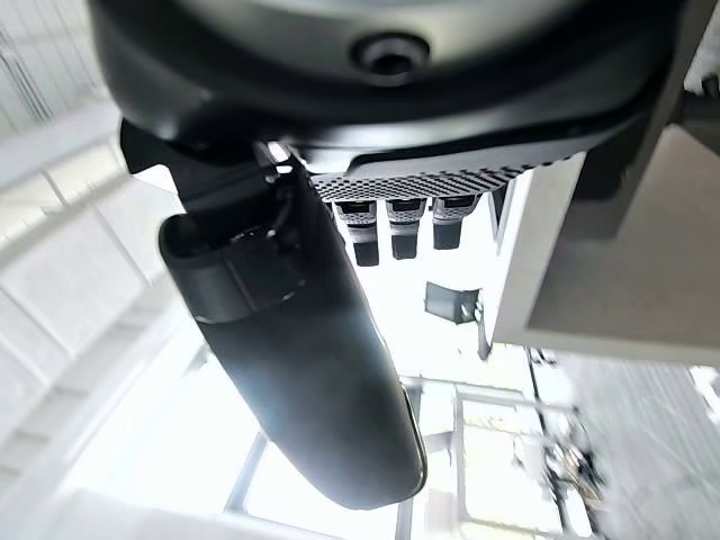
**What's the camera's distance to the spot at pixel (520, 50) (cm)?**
4.7 cm.

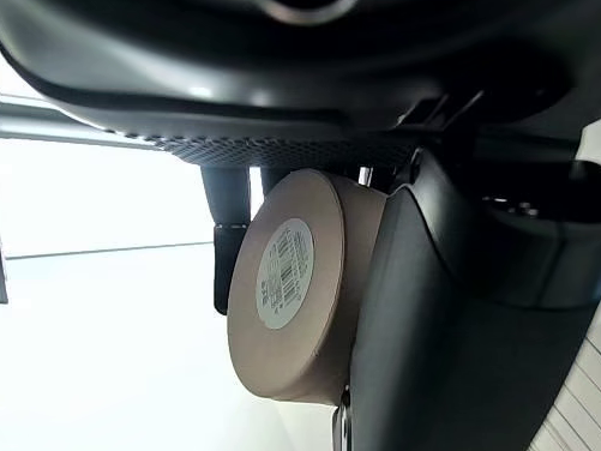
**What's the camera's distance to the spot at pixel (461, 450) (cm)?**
6.7 cm.

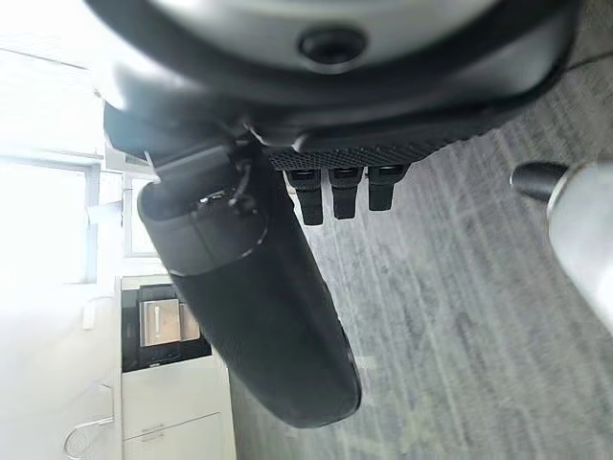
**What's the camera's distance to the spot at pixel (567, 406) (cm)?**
51.7 cm.

